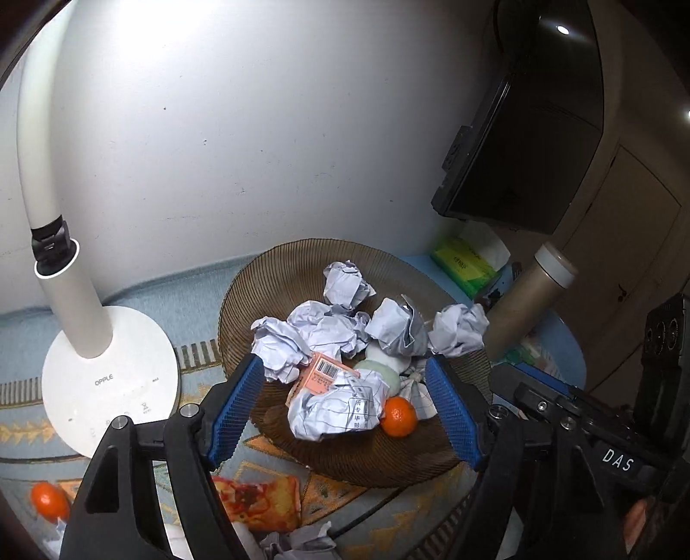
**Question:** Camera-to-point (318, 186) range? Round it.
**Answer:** 29 centimeters.

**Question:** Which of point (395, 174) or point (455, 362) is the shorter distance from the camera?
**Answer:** Point (455, 362).

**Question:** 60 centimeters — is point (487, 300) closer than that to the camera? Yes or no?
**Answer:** Yes.

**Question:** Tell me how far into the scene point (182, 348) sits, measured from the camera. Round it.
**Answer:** 22 centimeters.

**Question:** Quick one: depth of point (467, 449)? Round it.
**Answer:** 6 centimeters.

